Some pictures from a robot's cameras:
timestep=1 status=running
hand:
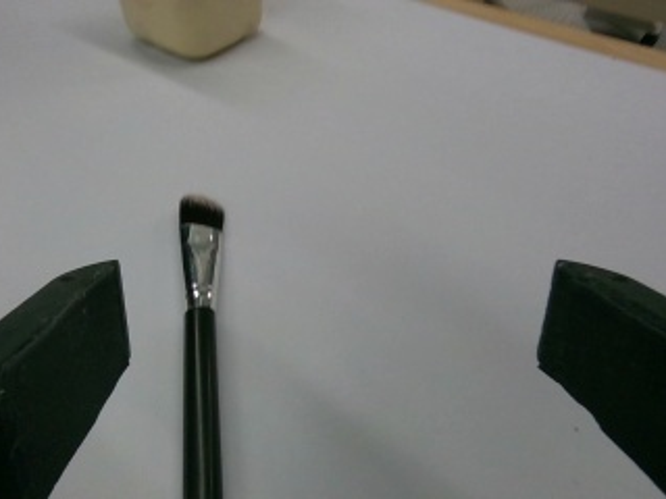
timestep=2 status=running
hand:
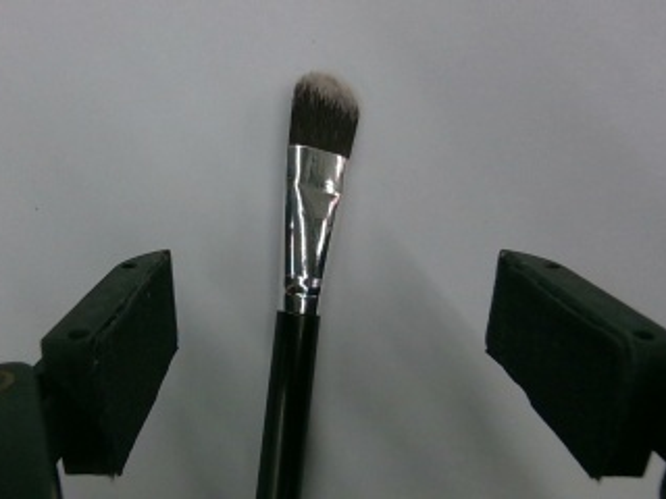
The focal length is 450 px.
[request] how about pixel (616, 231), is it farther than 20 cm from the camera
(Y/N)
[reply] N
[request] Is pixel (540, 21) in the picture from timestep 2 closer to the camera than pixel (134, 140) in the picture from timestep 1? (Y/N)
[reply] Y
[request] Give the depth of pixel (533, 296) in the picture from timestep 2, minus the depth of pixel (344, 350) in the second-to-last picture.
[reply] -8.7 cm
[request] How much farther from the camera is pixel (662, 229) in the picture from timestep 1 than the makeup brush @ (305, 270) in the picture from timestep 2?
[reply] 10.7 cm
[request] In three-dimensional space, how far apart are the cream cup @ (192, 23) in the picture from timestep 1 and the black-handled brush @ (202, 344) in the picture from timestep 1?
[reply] 22.1 cm
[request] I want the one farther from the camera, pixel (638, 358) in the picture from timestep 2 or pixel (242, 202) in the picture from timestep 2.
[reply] Pixel (242, 202) in the picture from timestep 2
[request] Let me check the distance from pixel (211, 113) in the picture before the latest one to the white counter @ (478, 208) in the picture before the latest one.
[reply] 16.2 cm
